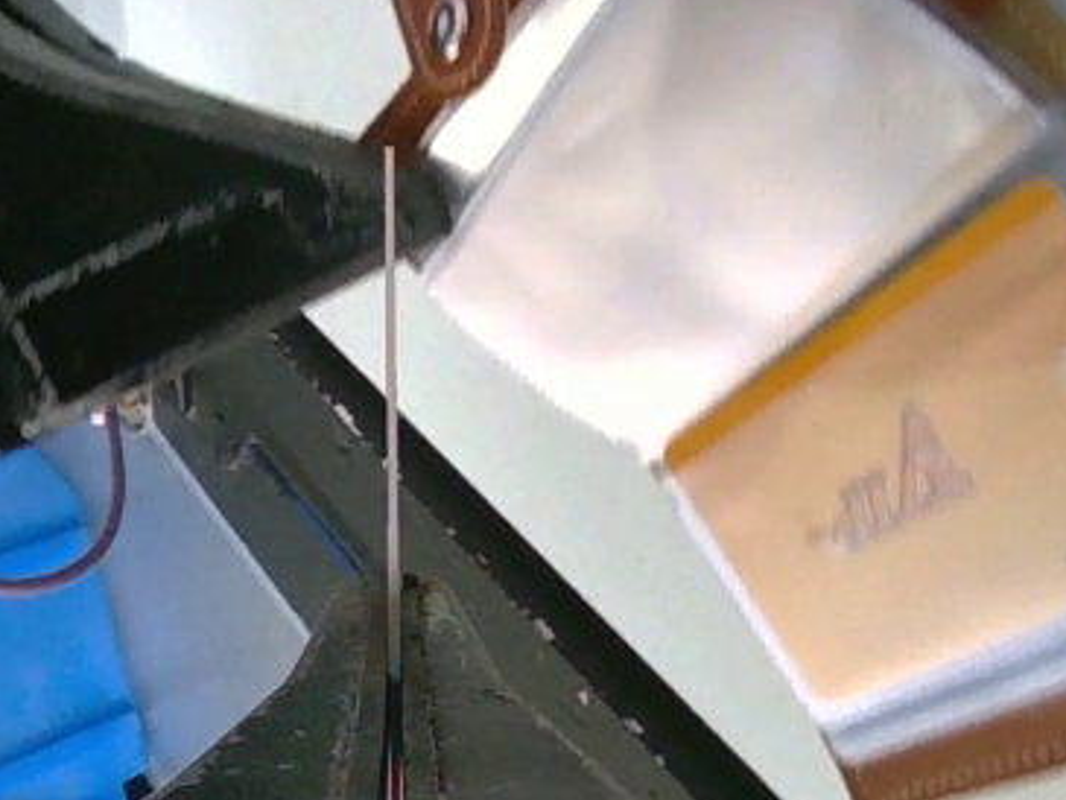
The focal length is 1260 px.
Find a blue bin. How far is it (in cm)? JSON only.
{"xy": [16, 655], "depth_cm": 75.5}
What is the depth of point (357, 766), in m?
0.09
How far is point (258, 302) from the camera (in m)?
0.23
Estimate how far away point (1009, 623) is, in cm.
19.6
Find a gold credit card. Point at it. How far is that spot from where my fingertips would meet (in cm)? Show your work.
Where the fingertips would meet: pixel (397, 599), depth ≈ 14.9 cm
Gold credit card: pixel (979, 465), depth ≈ 19.0 cm
Ahead = object depth − fingertip depth = 19.0 − 14.9 = 4.1 cm
Right of the fingertips ≈ 8.8 cm
Down from the fingertips ≈ -1.5 cm
Total distance = √(ahead² + right² + down²) = √(4.1² + 8.8² + (-1.5)²) = 9.8 cm
